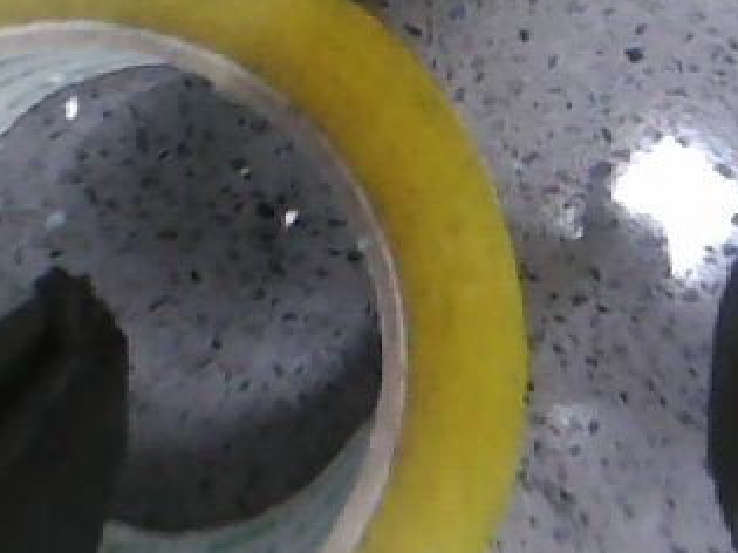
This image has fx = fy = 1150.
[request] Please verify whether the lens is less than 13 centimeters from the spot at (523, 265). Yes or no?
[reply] No
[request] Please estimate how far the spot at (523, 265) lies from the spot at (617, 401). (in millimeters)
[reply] About 27 millimeters.
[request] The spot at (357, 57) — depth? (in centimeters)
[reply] Roughly 13.8 centimeters.
